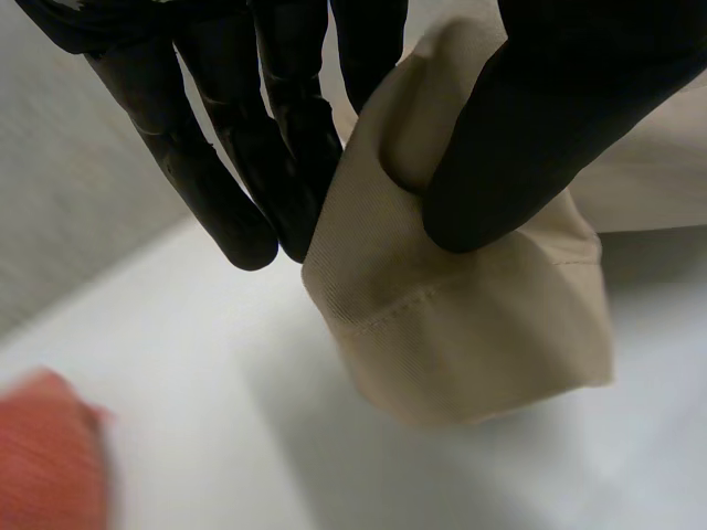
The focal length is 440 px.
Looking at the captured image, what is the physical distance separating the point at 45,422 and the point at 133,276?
11.53 inches

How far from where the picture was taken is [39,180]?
18.94 inches

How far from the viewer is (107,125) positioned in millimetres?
495

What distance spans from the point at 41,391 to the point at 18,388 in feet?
0.055

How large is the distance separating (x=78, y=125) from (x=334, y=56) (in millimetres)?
330

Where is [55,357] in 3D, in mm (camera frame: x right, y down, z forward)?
(-288, 86, 415)

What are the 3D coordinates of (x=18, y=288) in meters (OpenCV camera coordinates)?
(-0.395, 0.024, 0.504)

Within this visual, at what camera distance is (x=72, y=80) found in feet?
1.530

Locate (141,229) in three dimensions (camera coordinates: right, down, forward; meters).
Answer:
(-0.270, -0.050, 0.549)

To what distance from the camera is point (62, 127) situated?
1.560ft

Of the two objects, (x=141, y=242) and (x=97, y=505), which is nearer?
(x=97, y=505)

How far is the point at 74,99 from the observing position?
47.3 cm

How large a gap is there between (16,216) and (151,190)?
0.145m

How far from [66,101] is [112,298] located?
0.729 ft

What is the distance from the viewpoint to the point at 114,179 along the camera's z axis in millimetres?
517

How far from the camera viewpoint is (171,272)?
0.468m

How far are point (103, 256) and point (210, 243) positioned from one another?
165mm

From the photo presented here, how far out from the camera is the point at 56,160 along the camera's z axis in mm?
483

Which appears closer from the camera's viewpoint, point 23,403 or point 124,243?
point 23,403

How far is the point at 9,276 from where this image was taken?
0.497 metres

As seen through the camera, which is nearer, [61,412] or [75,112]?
[61,412]
